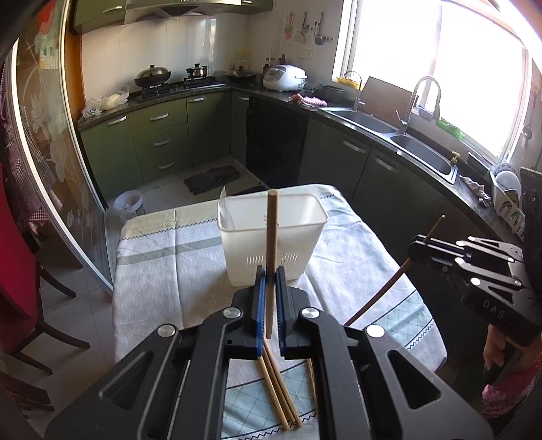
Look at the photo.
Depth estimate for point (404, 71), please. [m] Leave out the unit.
0.924
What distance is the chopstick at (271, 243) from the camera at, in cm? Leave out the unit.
11.1
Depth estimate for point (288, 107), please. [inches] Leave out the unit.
43.3
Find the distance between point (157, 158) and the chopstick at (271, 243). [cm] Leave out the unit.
175.1
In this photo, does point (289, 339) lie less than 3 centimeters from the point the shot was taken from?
no
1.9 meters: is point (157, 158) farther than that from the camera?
no
